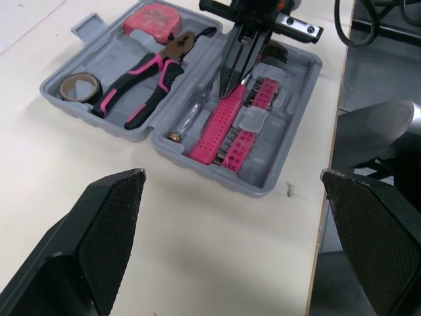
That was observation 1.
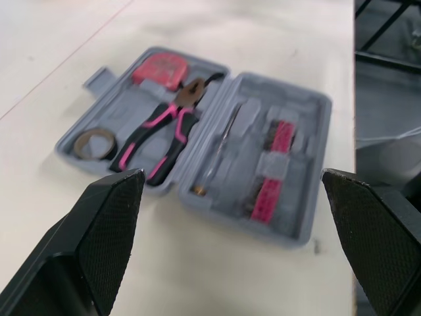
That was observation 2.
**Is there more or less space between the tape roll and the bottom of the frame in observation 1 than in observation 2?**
More.

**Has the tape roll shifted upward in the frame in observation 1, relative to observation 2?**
Yes.

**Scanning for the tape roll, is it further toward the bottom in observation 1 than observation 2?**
No.

